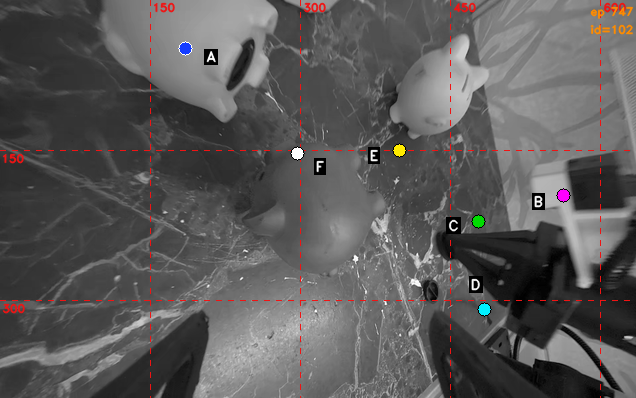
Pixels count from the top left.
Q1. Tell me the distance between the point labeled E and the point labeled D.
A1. 369mm.

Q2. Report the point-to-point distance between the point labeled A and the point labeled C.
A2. 581mm.

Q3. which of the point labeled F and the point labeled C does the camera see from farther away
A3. The point labeled C.

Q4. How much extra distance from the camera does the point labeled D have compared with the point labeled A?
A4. 316mm.

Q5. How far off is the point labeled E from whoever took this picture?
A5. 377mm.

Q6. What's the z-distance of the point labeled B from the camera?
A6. 168mm.

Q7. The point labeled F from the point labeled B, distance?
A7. 205mm.

